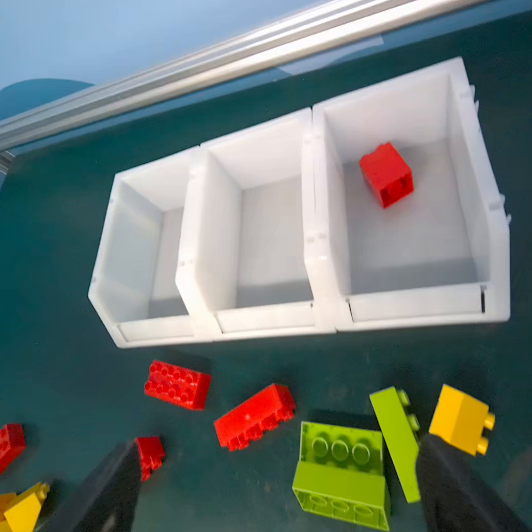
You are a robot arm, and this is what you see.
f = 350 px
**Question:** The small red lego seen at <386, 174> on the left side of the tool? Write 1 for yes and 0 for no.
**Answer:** 0

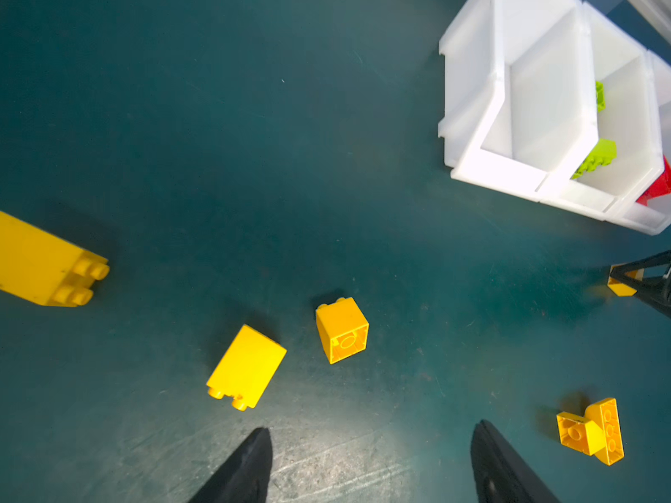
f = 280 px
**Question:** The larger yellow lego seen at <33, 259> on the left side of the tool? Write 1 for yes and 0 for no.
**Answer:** 1

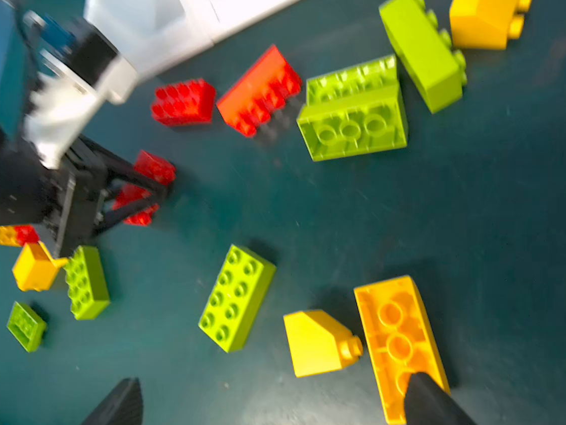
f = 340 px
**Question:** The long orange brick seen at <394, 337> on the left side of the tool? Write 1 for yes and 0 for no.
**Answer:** 0

